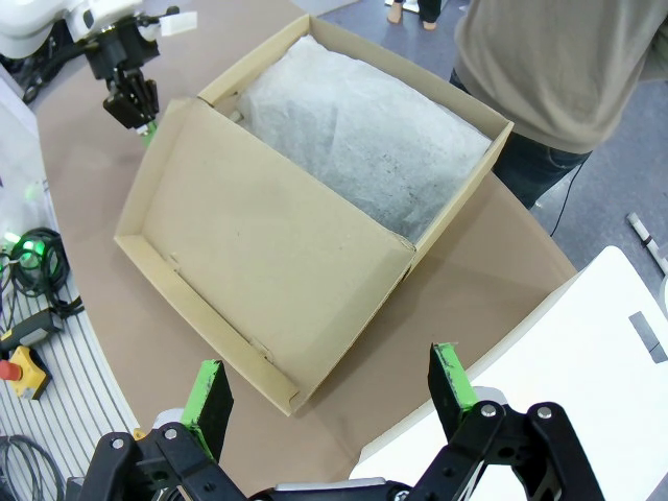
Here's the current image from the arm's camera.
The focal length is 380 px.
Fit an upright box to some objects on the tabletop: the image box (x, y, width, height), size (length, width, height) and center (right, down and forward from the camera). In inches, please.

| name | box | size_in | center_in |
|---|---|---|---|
| open cardboard box | [116, 16, 396, 399] | [16.8, 13.8, 4.5] | [-1.7, -3.3, 17.7] |

